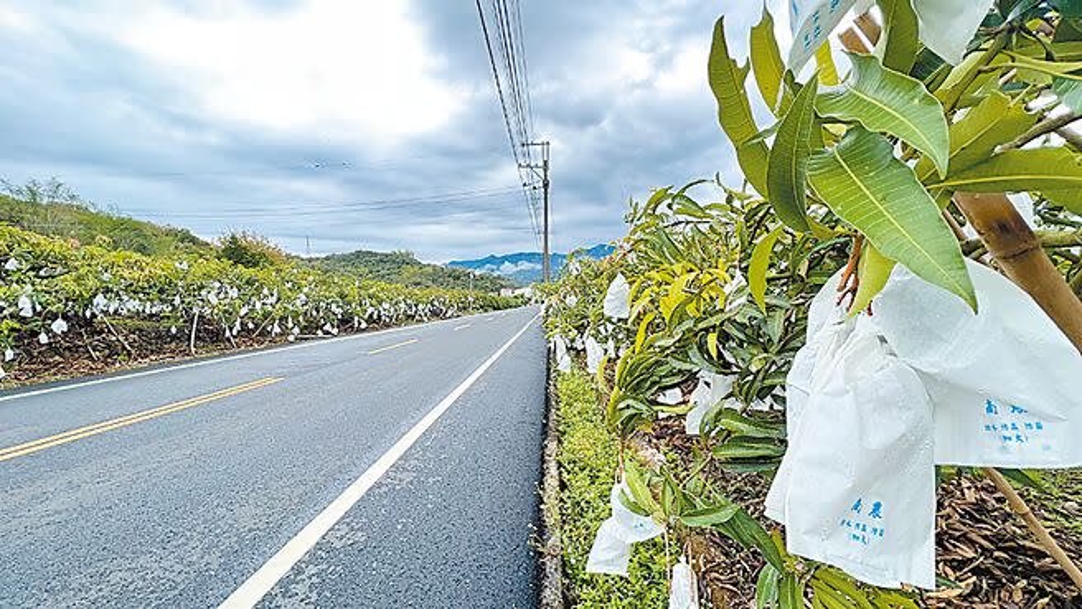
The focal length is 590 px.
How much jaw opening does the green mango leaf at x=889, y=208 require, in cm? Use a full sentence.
The real width of the green mango leaf at x=889, y=208 is roughly 6.4cm.
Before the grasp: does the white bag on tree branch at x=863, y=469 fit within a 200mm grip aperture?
yes
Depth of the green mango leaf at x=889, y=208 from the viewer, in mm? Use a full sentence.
The camera sees the green mango leaf at x=889, y=208 at a depth of 511mm.
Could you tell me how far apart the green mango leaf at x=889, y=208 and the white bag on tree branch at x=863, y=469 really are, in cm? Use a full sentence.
The white bag on tree branch at x=863, y=469 lies at a distance from the green mango leaf at x=889, y=208 of about 23.1cm.
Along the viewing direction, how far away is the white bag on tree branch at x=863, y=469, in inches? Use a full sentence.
The camera sees the white bag on tree branch at x=863, y=469 at a depth of 20.9in.
